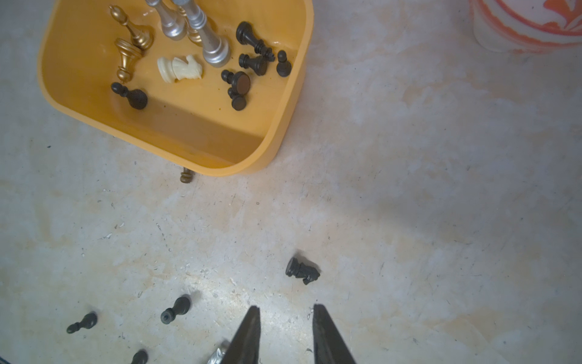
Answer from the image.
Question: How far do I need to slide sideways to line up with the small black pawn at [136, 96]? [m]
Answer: left: 0.17 m

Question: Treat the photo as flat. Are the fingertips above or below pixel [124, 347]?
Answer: above

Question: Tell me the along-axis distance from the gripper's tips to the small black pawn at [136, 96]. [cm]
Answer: 19 cm

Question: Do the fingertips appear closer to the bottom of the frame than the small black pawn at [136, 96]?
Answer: yes

